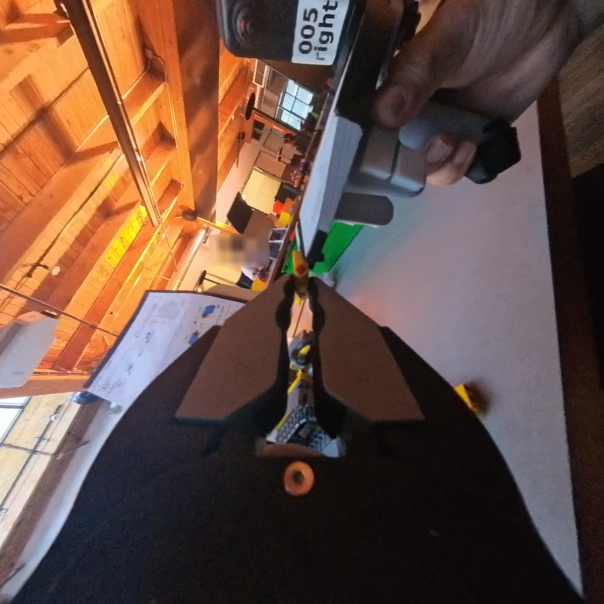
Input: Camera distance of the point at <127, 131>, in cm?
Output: ~327.2 cm
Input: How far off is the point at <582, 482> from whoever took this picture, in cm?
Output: ~10.8 cm
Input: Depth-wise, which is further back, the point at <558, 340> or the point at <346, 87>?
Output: the point at <558, 340>
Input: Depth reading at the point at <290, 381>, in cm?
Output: ~35.4 cm
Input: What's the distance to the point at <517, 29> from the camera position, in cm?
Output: ~12.5 cm
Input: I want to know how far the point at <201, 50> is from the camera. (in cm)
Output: ~366.7 cm
